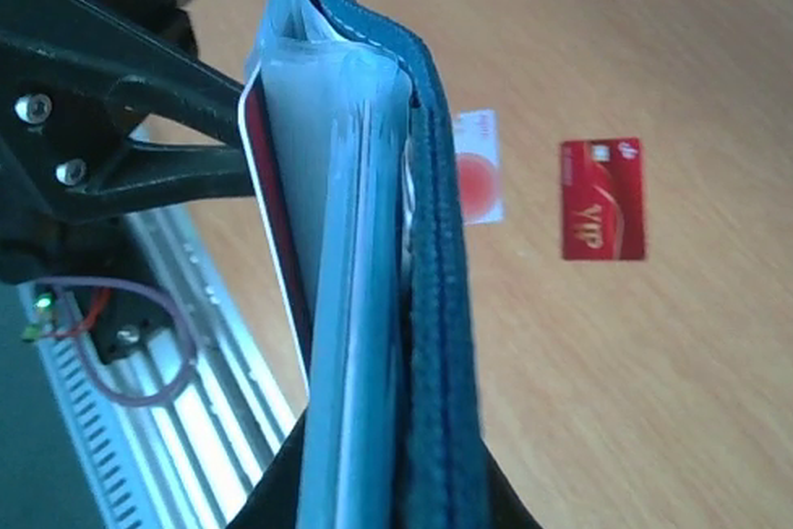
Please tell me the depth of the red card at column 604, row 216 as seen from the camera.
428 millimetres
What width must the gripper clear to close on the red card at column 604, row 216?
51 millimetres
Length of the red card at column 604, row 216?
82 millimetres
